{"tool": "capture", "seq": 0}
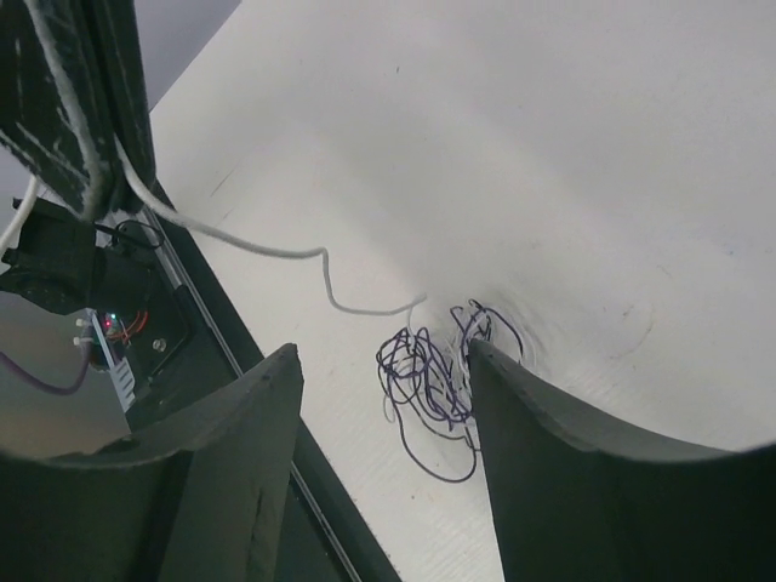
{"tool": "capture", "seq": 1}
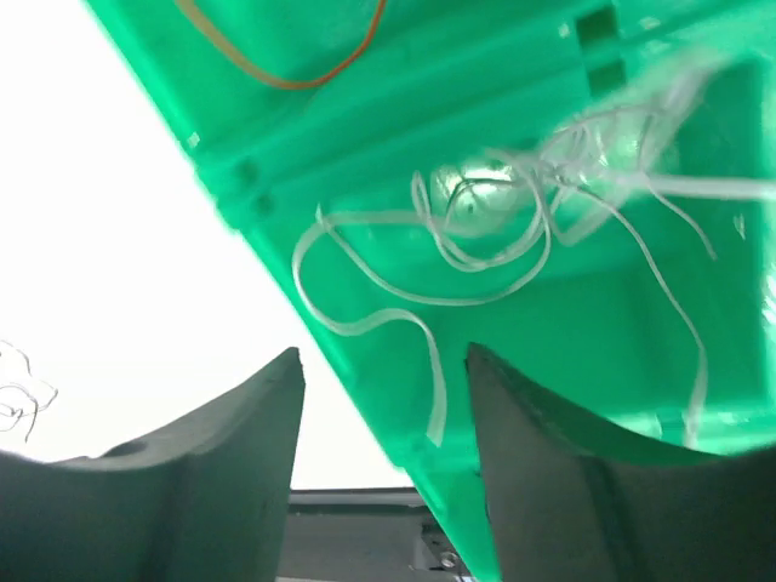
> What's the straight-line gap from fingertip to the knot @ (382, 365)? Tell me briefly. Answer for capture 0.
My estimate: 22.1 centimeters.
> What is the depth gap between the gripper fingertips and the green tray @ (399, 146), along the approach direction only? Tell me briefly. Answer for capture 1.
2.4 centimeters or so.
